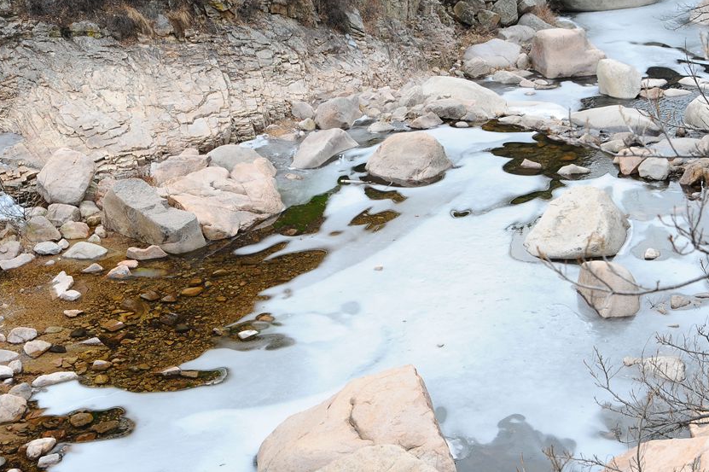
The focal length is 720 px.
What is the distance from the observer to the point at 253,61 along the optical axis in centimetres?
1205

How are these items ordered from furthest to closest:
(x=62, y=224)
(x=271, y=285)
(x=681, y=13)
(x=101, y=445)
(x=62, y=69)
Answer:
(x=681, y=13)
(x=62, y=69)
(x=62, y=224)
(x=271, y=285)
(x=101, y=445)

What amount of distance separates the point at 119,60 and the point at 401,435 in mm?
8379

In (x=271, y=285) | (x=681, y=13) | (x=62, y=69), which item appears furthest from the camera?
(x=681, y=13)

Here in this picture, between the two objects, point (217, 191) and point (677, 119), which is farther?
point (677, 119)

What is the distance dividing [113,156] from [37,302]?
11.1ft

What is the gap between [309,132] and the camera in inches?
445

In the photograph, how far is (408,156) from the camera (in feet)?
31.1

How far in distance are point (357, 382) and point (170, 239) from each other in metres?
3.65

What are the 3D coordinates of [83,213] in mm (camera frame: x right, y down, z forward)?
(-3196, -259, 8640)

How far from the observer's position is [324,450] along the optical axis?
427cm

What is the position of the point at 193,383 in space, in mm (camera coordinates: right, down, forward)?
(-1252, 1147, 5637)

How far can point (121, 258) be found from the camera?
7.82m

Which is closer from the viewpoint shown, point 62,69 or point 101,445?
point 101,445

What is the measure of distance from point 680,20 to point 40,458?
53.1 feet

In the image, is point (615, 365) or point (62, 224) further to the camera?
point (62, 224)

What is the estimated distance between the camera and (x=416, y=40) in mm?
14969

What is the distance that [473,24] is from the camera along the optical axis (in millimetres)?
16178

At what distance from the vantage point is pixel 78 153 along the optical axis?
9.13 m

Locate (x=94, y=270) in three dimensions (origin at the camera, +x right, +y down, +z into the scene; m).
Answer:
(-2.67, 0.35, 7.51)

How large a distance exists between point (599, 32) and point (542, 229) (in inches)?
438

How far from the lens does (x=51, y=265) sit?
770 centimetres

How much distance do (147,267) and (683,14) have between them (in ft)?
48.0
